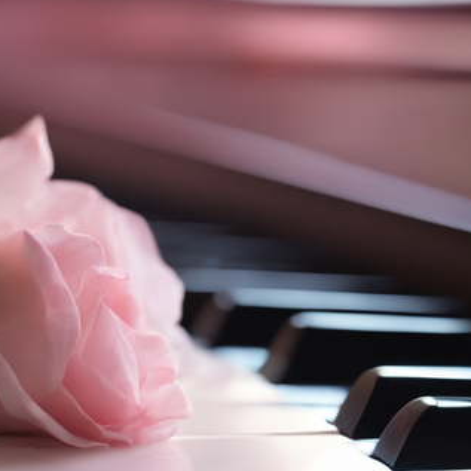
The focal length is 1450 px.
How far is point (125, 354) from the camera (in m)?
0.118
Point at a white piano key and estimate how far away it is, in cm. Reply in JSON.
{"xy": [88, 465], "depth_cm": 11.9}
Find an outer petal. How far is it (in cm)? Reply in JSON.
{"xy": [0, 315], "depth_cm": 12.0}
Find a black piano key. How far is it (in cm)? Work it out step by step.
Location: (286, 302)
Edge pixels: (193, 320), (458, 302)
Apparent size = √((458 − 193)² + (320 − 302)²) = 266 px
True size ≈ 3.2 cm
Depth = focal length × true size / apparent size = 1450 × 3.2 / 266 = 17.4 cm
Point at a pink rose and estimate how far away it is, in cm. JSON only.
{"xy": [45, 302], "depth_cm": 11.7}
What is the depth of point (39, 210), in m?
0.131
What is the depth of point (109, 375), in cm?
11.8
